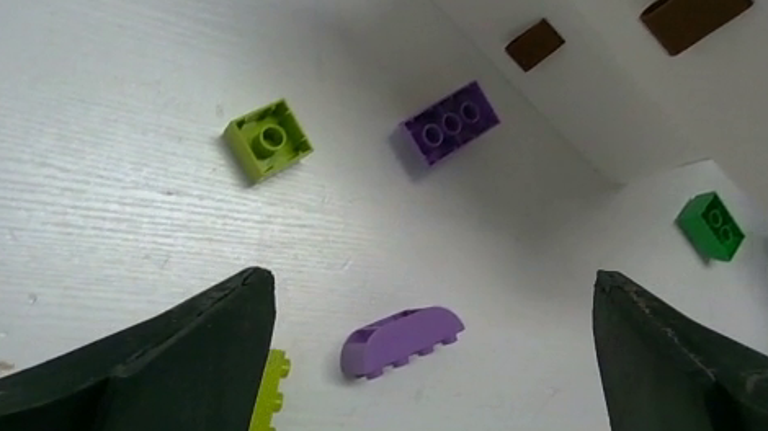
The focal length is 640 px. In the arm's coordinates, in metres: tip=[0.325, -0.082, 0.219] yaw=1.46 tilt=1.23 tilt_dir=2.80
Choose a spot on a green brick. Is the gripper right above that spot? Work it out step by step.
Green brick: pixel (267, 141)
Spot straight below the gripper: (223, 340)
Error right in the picture ~ 0.010 m
Error up in the picture ~ 0.104 m
Picture right, in the arm's axes = (cos(yaw), sin(yaw)) = (cos(1.46), sin(1.46)) = (0.111, 0.994)
Picture up, in the arm's axes = (-sin(yaw), cos(yaw)) = (-0.994, 0.111)
Move = error right * picture right + error up * picture up = 0.010 * (0.111, 0.994) + 0.104 * (-0.994, 0.111) = (-0.102, 0.021) m
New position = tip + move = (0.325, -0.082) + (-0.102, 0.021) = (0.223, -0.061) m
Length of the move = sqrt((-0.102)**2 + 0.021**2) = 0.104 m
Lined up (within 0.02 m)? 0.104 >= 0.02, so no
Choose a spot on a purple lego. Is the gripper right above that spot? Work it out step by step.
Purple lego: pixel (406, 335)
Spot straight below the gripper: (223, 340)
Error right in the picture ~ 0.085 m
Error up in the picture ~ 0.004 m
Picture right, in the arm's axes = (cos(yaw), sin(yaw)) = (cos(1.46), sin(1.46)) = (0.111, 0.994)
Picture up, in the arm's axes = (-sin(yaw), cos(yaw)) = (-0.994, 0.111)
Move = error right * picture right + error up * picture up = 0.085 * (0.111, 0.994) + 0.004 * (-0.994, 0.111) = (0.005, 0.085) m
New position = tip + move = (0.325, -0.082) + (0.005, 0.085) = (0.330, 0.003) m
Length of the move = sqrt(0.005**2 + 0.085**2) = 0.085 m
Lined up (within 0.02 m)? 0.085 >= 0.02, so no
